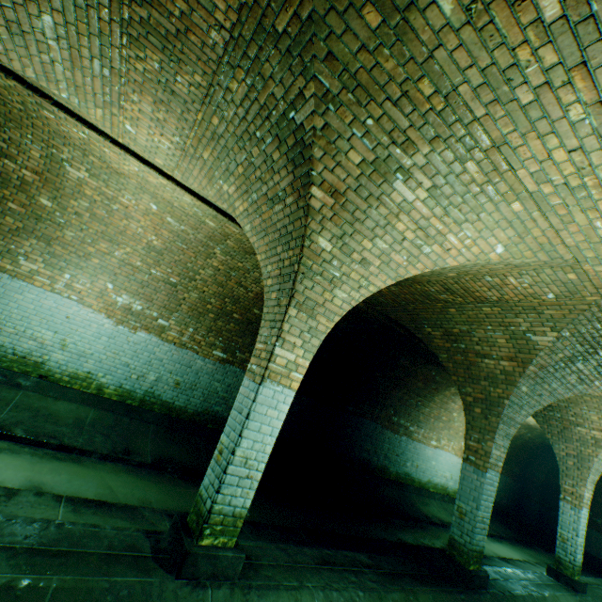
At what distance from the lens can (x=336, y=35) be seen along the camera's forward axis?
7.07 ft

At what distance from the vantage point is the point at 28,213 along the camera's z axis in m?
5.97

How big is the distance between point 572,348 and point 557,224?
3.15 meters

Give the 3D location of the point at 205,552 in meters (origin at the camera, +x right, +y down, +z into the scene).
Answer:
(-0.90, 2.36, 2.82)

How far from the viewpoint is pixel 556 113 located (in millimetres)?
2094

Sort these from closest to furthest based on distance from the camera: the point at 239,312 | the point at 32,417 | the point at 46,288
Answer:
1. the point at 32,417
2. the point at 46,288
3. the point at 239,312

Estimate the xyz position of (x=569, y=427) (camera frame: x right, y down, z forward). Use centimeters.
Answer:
(734, 346, 823)

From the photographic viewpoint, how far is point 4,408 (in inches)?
210

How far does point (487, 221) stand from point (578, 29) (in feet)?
5.71

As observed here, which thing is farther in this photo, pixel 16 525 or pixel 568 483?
pixel 568 483

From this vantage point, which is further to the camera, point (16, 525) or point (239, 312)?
point (239, 312)

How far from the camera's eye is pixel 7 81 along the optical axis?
163 inches

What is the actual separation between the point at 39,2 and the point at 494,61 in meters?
3.83

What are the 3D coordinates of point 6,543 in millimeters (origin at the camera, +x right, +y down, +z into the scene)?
(-2311, 1899, 2359)

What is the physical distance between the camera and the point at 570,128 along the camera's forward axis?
215 cm

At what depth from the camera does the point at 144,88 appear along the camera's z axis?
11.5 ft

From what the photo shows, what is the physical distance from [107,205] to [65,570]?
598 centimetres

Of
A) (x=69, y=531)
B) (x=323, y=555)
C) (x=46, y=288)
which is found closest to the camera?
(x=69, y=531)

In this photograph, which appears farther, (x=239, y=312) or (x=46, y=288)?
(x=239, y=312)

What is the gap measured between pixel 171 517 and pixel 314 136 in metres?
5.16

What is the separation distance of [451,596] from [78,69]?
8585mm

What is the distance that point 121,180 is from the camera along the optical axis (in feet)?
18.9

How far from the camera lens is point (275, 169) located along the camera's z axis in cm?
330
